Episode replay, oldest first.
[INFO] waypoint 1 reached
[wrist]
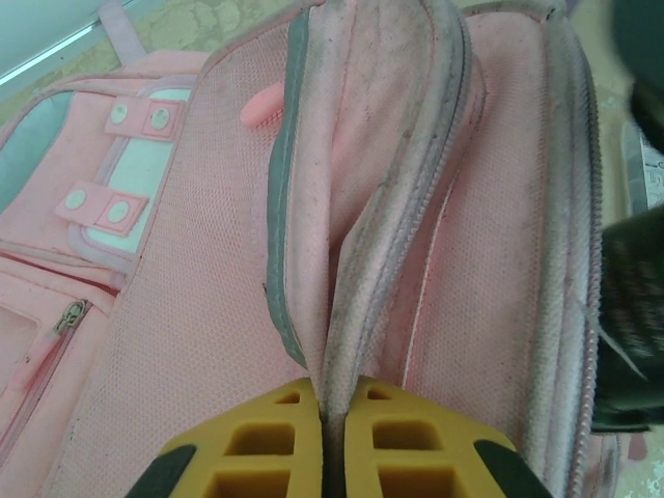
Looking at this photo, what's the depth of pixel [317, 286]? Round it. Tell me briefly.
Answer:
Estimated at 9cm.
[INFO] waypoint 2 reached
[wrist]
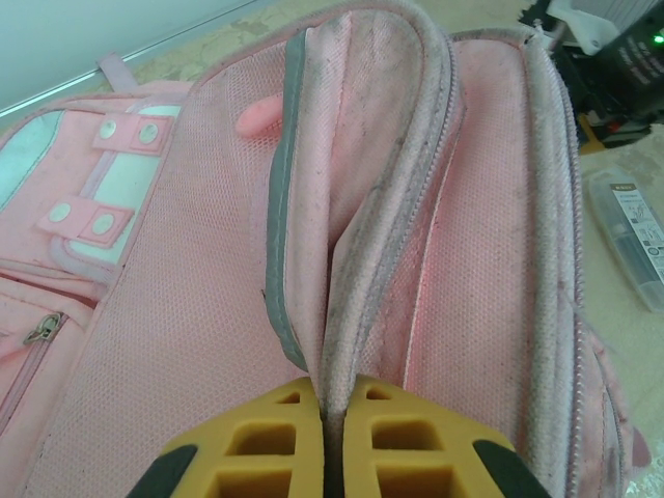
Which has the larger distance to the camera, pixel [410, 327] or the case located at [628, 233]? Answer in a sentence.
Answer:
That would be the case located at [628, 233].
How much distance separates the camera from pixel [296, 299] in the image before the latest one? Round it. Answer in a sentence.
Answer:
Pixel [296, 299] in the image before the latest one sits about 9cm away.
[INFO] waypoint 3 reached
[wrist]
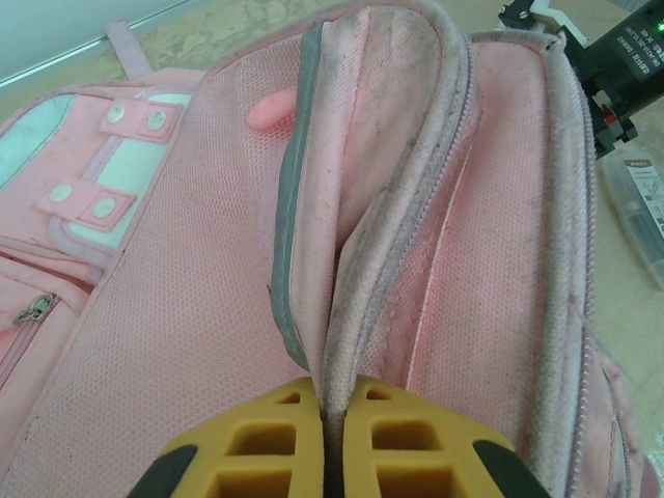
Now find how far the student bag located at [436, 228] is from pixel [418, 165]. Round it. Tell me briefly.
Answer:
Around 2cm.
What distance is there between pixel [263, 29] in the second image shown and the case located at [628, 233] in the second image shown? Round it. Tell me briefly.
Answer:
Somewhere around 45cm.
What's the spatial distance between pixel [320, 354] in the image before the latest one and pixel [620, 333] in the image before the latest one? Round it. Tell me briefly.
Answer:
Just about 32cm.
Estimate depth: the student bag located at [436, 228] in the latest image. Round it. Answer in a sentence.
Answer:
That's 10cm.
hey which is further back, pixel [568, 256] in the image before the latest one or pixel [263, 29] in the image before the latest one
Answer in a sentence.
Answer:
Pixel [263, 29] in the image before the latest one is further away.
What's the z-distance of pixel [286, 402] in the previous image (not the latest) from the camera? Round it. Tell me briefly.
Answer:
Maybe 8cm.
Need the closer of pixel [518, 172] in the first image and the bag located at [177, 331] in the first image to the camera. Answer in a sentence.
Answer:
Pretty sure it's pixel [518, 172] in the first image.
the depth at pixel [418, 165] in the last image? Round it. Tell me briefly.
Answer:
Somewhere near 9cm.
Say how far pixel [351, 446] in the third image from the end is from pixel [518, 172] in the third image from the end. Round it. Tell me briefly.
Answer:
Straight line: 7cm.
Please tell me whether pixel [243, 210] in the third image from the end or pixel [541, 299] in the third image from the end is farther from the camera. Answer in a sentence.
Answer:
Pixel [243, 210] in the third image from the end is further away.
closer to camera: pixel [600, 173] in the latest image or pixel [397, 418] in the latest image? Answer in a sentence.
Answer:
I'd say pixel [397, 418] in the latest image.
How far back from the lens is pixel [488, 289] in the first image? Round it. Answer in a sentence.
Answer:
The depth is 9cm.
